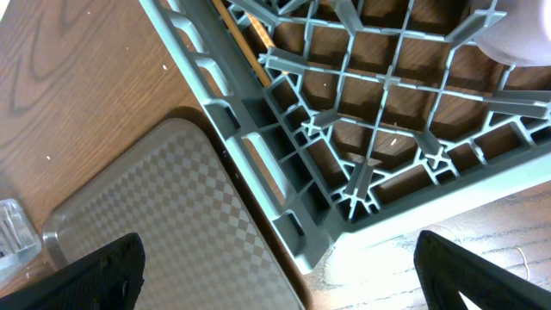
Prompt: Is the point at (95, 93) or the point at (311, 25) the nearer one?
Response: the point at (311, 25)

Prompt: Depth of the point at (45, 74) from the viewer? Give it in centimetres.
Response: around 41.6 centimeters

Prompt: Say how much deeper the point at (255, 258) sits than the point at (444, 102). Give it in centimetres.
Response: around 10.3 centimeters

Prompt: Give me the depth of the point at (317, 52). Give it in centimetres.
Response: around 25.7 centimeters

Prompt: What's the as-the-crow-flies distance from the point at (45, 74) to the point at (255, 258)? Give it in centimetres.
Response: around 41.3 centimeters

